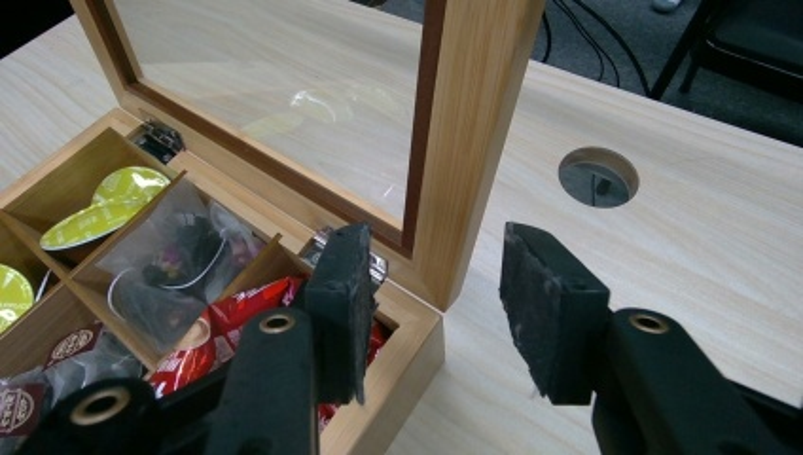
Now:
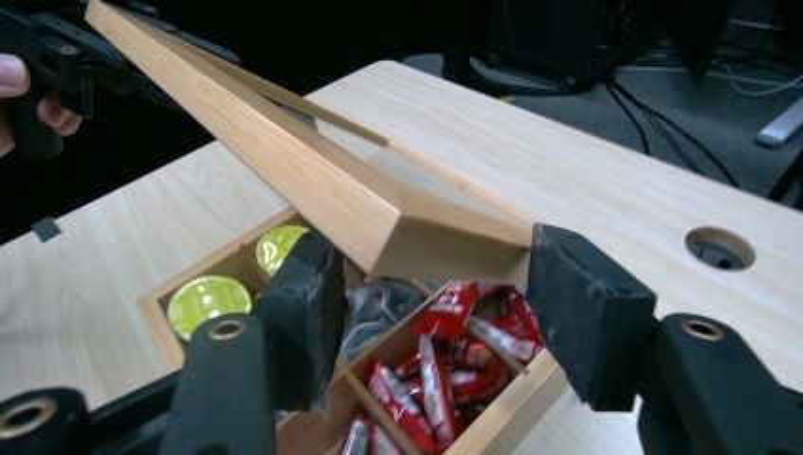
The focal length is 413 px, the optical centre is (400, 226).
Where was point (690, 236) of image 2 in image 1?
[564, 162]
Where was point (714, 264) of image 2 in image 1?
[590, 196]
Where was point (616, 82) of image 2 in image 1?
out of view
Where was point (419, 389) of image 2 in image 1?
out of view
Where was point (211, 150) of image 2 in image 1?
out of view
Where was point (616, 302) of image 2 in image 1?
on the gripper
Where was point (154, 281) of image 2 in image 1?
out of view
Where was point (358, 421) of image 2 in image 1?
out of view
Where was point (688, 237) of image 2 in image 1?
[562, 165]
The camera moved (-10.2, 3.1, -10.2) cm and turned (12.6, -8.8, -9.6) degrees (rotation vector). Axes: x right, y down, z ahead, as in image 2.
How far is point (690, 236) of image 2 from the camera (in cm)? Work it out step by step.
Same point in image 1: (564, 162)
Lens distortion: small
With the camera's turn undone = (564, 162) rotated by (-12.6, 8.8, 9.6) degrees = (644, 288)
Shift in y = 288 - 236 = 52 px
Pixels from centre = 288 - 226 = 62 px
Depth = (focal length × move down - pixels from centre × move ahead) / shift = (413 × 3.1 - 62 × (-10.2)) / 52 = (1280.3 - (-632.4)) / 52 = 1912.7 / 52 = 36.8 cm
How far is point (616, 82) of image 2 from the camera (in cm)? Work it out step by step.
Same point in image 1: out of view, so can't triangulate
Depth by eye ≈ 172.0 cm
